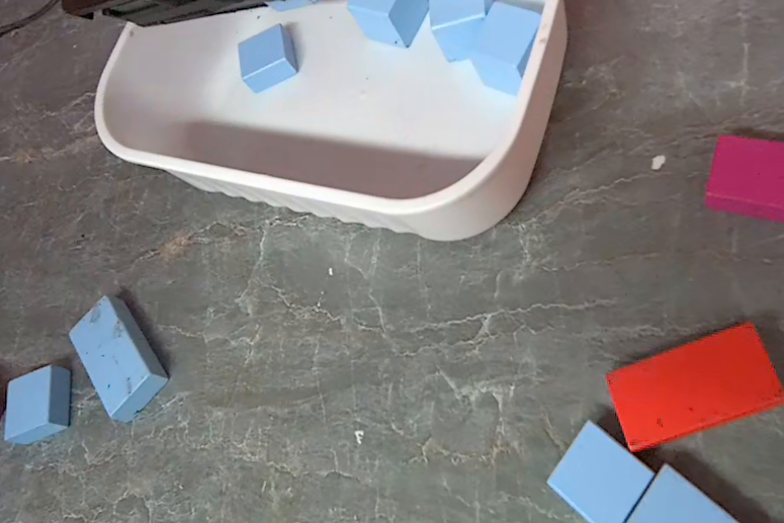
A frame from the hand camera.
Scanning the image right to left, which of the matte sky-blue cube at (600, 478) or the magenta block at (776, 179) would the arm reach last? the matte sky-blue cube
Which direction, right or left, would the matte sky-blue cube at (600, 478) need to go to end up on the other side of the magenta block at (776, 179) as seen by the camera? right
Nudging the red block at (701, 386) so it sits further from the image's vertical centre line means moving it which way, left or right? right
